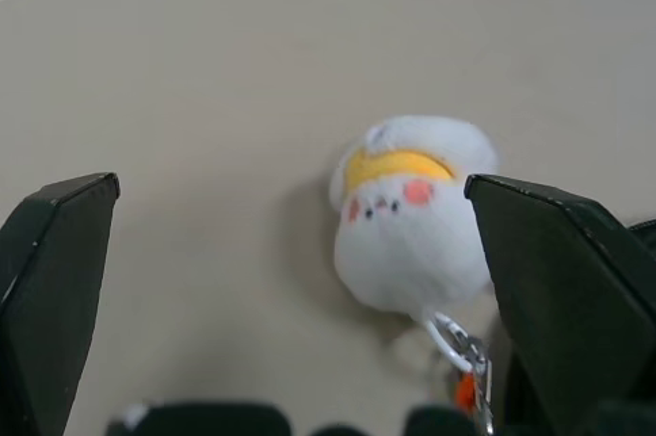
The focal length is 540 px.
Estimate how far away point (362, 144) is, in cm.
18.5
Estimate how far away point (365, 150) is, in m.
0.181
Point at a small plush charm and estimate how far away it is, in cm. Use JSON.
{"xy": [408, 248], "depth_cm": 15.5}
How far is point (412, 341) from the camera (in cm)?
17.6
